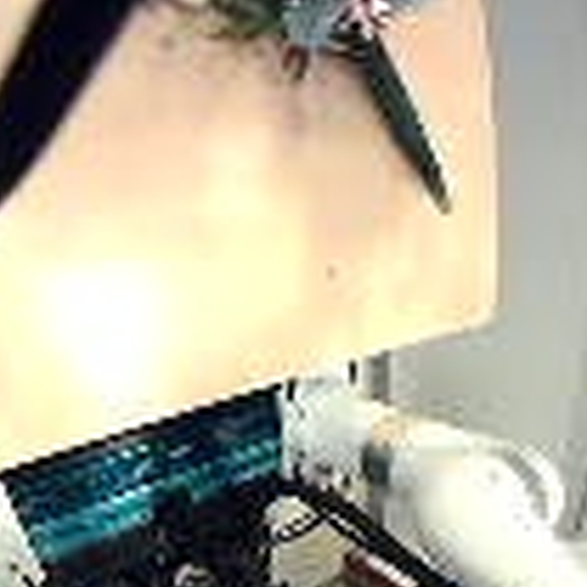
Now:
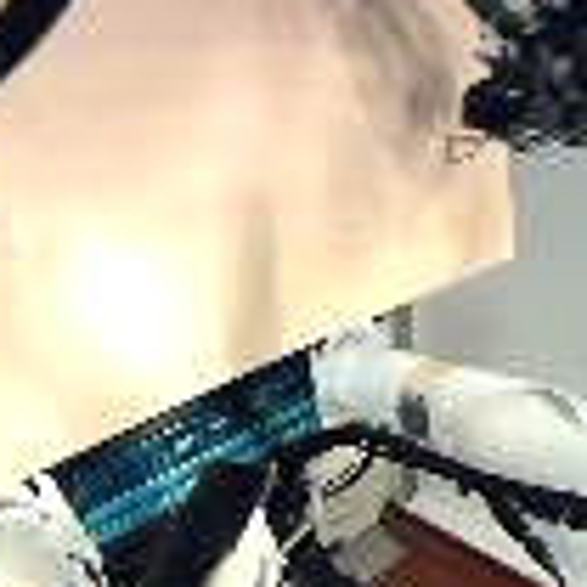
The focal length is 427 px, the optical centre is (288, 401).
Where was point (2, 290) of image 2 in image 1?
out of view
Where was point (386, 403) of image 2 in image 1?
[349, 453]
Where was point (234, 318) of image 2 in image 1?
[204, 349]
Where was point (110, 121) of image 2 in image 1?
[104, 136]
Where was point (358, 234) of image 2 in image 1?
[339, 279]
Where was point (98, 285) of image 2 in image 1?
[70, 297]
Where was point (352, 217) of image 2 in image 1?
[335, 261]
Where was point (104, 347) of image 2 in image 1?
[68, 361]
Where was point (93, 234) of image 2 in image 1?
[72, 246]
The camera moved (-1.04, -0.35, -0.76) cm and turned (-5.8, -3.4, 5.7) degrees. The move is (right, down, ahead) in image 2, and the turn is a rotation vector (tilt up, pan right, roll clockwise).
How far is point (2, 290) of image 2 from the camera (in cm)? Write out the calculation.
Match in image 1: out of view, so can't triangulate
Depth by eye ≈ 27.8 cm
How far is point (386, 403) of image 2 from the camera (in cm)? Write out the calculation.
Match in image 1: (349, 453)
Lens distortion: small
With the camera's turn undone = (349, 453) rotated by (5.8, 3.4, -5.7) degrees = (377, 402)
Parallax in x = 377 - 386 = -9 px, too small to triangulate
Depth by eye ≈ 49.0 cm
